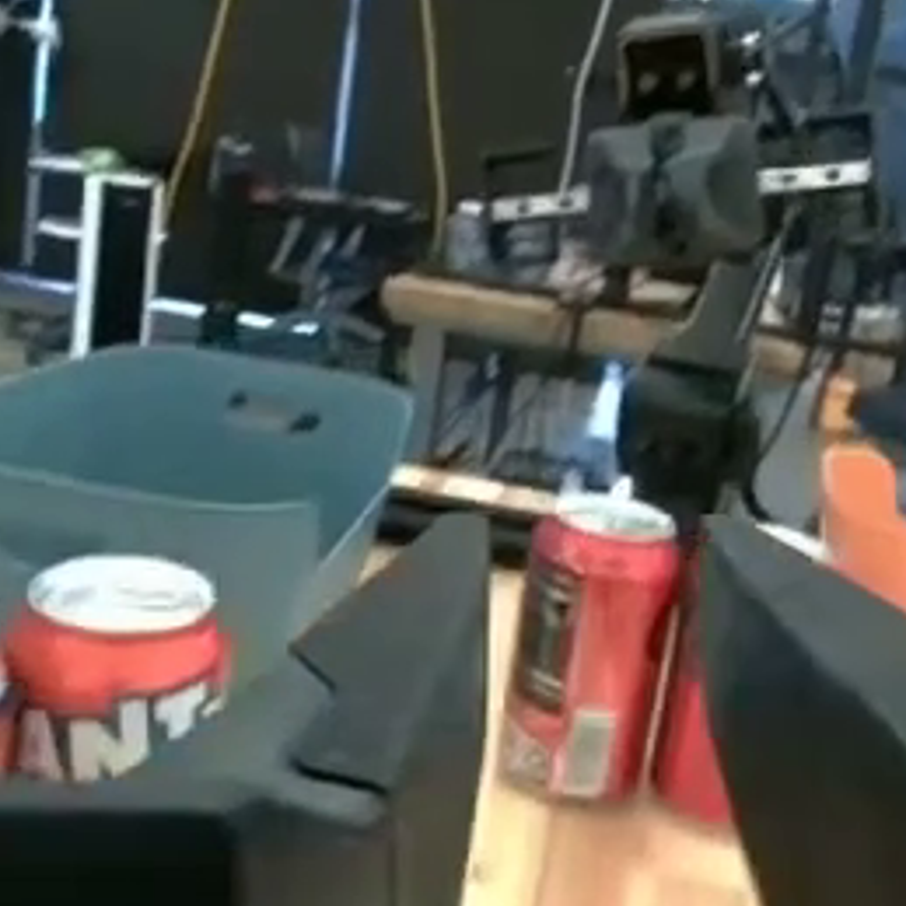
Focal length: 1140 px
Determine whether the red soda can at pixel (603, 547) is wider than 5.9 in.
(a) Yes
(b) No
b

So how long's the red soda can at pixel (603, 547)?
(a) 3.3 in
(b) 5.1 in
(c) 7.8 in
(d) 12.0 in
b

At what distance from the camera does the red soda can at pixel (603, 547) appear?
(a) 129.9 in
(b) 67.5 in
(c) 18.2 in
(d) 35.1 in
c

